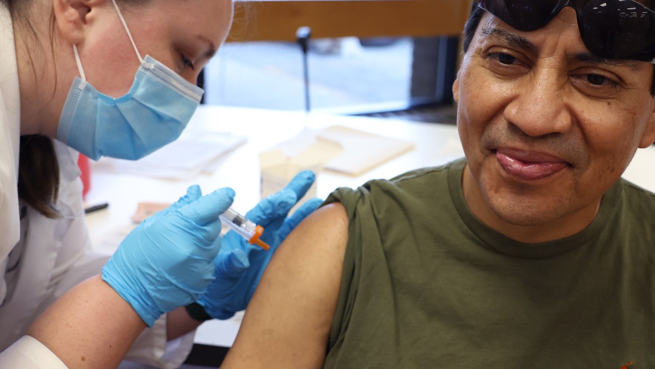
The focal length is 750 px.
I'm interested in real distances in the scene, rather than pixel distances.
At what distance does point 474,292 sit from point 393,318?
125 mm

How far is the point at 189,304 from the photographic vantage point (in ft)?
4.78

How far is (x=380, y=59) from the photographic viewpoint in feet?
18.2

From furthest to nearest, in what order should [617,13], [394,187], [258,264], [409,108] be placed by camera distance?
[409,108] → [258,264] → [394,187] → [617,13]

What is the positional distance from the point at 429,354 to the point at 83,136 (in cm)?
67

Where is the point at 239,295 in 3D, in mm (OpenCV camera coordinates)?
(-163, 208, 1419)

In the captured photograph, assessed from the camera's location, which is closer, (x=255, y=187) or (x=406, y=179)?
(x=406, y=179)

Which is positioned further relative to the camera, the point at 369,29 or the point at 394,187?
the point at 369,29

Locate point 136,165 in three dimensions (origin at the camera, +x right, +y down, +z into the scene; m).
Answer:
(-0.54, -0.05, 2.21)

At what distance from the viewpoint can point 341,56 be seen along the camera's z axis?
5.36 metres

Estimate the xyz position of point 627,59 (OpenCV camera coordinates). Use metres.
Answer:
(0.40, -0.17, 0.98)

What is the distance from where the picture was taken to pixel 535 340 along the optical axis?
41.7 inches

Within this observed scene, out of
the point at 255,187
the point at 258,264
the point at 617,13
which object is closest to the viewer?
the point at 617,13

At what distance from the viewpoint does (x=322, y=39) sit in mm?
4923

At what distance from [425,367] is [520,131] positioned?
36 cm

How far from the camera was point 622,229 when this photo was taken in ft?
3.66

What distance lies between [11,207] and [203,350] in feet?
1.59

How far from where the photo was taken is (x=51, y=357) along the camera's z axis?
1.09m

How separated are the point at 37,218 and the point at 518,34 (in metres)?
0.90

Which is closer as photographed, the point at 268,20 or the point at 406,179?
the point at 406,179

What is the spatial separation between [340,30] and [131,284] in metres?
3.90

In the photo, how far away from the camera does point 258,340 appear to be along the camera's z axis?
1084 mm

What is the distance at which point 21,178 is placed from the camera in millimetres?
1355
